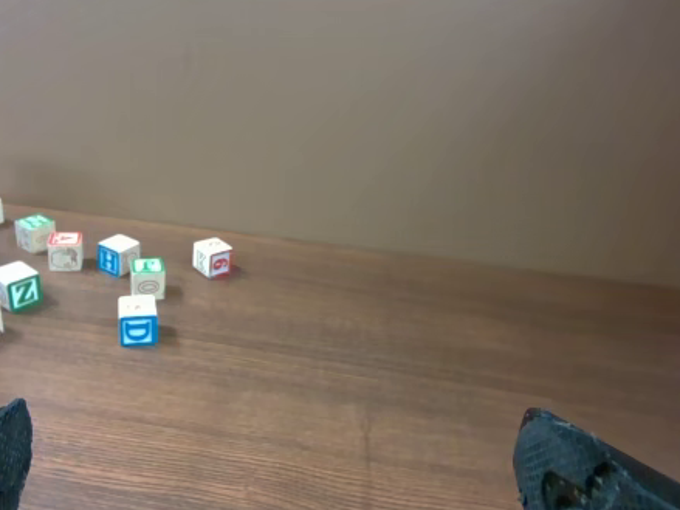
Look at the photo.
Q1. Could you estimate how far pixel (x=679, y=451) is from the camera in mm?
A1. approx. 393 mm

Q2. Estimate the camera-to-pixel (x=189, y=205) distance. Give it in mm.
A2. approx. 603 mm

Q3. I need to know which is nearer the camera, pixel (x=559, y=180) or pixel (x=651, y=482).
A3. pixel (x=651, y=482)

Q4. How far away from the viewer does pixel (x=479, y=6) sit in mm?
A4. approx. 529 mm

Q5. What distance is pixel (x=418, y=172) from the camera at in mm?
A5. approx. 603 mm

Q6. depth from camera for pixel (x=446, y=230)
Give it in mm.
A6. approx. 638 mm

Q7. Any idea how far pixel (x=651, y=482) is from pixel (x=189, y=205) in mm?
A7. approx. 585 mm

